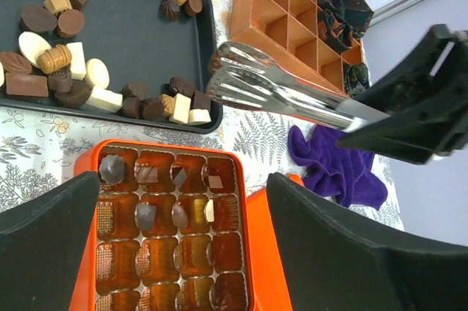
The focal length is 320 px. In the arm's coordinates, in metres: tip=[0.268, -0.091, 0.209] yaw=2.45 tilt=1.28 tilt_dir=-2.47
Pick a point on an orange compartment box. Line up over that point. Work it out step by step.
Orange compartment box: at (169, 266)
Where the gripper would land: (65, 213)
Offset right in the picture ≈ 0.099 m
Offset up in the picture ≈ -0.048 m
Picture right, in the arm's axes = (cos(yaw), sin(yaw)) = (cos(2.45), sin(2.45)) = (-0.770, 0.638)
Picture up, in the arm's axes = (-sin(yaw), cos(yaw)) = (-0.638, -0.770)
Move = offset right * picture right + offset up * picture up = 0.099 * (-0.770, 0.638) + (-0.048) * (-0.638, -0.770) = (-0.046, 0.100) m
New position = tip + move = (0.268, -0.091) + (-0.046, 0.100) = (0.222, 0.009) m
Length of the move = sqrt((-0.046)^2 + 0.100^2) = 0.110 m
Lined up already (within 0.02 m)? 0.110 >= 0.02, so no
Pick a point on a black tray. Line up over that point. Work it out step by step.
Black tray: at (150, 49)
Where the gripper would land: (65, 213)
Offset right in the picture ≈ 0.078 m
Offset up in the picture ≈ 0.216 m
Picture right, in the arm's axes = (cos(yaw), sin(yaw)) = (cos(2.45), sin(2.45)) = (-0.770, 0.638)
Picture up, in the arm's axes = (-sin(yaw), cos(yaw)) = (-0.638, -0.770)
Move = offset right * picture right + offset up * picture up = 0.078 * (-0.770, 0.638) + 0.216 * (-0.638, -0.770) = (-0.198, -0.117) m
New position = tip + move = (0.268, -0.091) + (-0.198, -0.117) = (0.070, -0.208) m
Length of the move = sqrt((-0.198)^2 + (-0.117)^2) = 0.230 m
Lined up already (within 0.02 m)? 0.230 >= 0.02, so no
